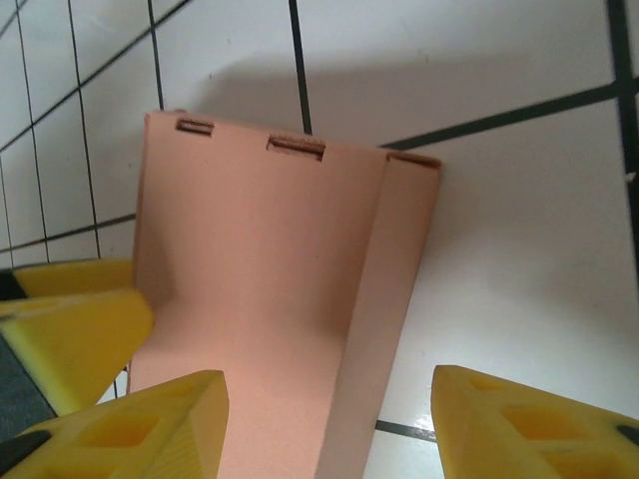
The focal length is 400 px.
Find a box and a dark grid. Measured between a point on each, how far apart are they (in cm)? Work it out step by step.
Box: at (281, 239), depth ≈ 11.5 cm
Dark grid: at (622, 90), depth ≈ 9.7 cm
Offset in the image plane ≈ 9.4 cm
Depth offset = 11.5 - 9.7 = 1.8 cm
Straight-line distance = √(offset in the image plane² + depth offset²) = √(9.4² + 1.8²) = 9.6 cm
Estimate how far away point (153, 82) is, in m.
0.222
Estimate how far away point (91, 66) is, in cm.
26.6
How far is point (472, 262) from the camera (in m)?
0.122
